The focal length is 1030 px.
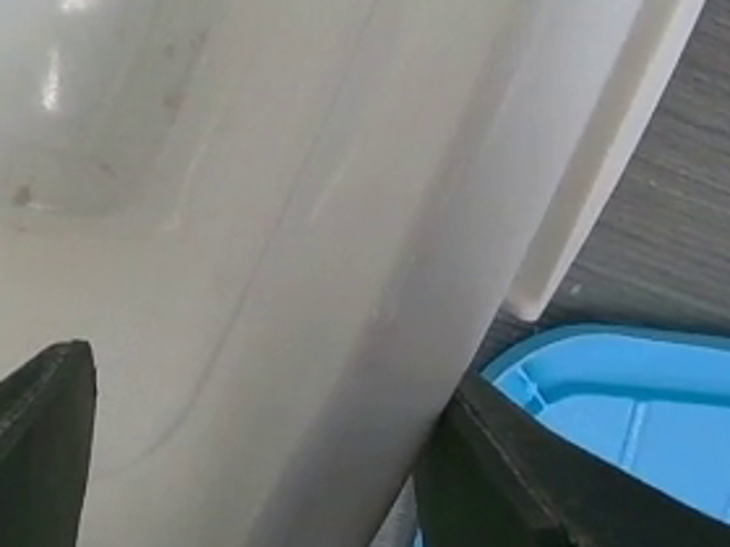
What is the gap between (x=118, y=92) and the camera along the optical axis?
0.919ft

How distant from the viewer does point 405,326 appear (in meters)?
0.122

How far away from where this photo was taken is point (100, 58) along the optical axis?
0.277m

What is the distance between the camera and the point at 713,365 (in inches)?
13.64

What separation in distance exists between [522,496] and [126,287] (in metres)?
0.202

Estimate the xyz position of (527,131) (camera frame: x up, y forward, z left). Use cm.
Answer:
(1.6, 11.8, -1.8)

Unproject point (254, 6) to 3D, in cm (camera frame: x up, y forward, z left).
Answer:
(7.0, 26.7, 2.9)

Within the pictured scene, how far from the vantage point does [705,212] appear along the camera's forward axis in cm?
34.1

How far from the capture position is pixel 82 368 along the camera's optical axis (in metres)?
0.141

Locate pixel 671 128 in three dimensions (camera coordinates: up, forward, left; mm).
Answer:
(46, 332, -96)

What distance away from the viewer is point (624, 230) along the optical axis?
0.338 meters

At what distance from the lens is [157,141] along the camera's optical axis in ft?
0.933

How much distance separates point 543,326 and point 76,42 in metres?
0.171

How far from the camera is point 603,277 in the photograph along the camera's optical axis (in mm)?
340
